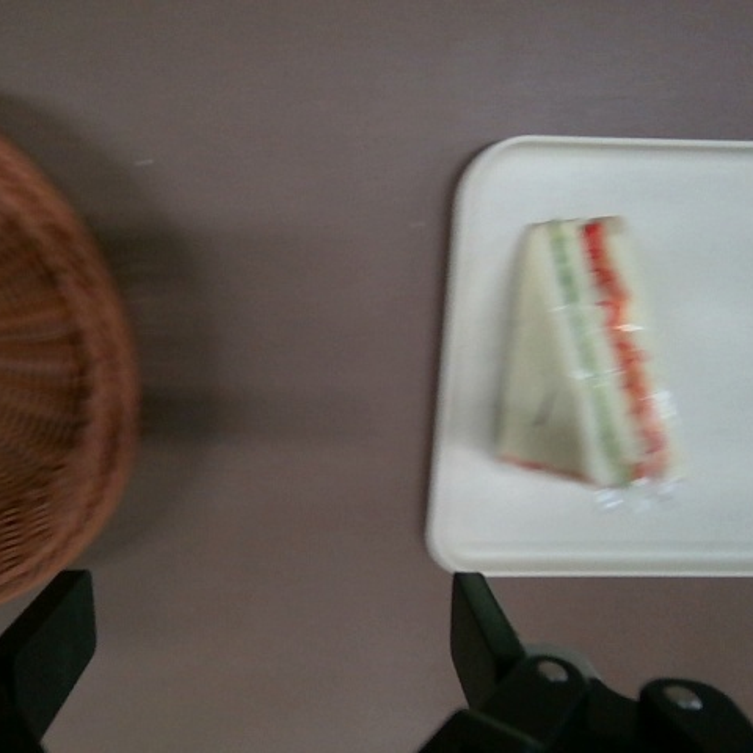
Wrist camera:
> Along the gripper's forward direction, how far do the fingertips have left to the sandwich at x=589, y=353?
16.6 cm
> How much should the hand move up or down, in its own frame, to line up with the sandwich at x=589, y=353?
4.2 cm up
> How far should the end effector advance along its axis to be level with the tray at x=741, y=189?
18.6 cm
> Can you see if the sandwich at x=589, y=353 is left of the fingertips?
no
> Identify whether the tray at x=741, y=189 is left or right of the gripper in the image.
right
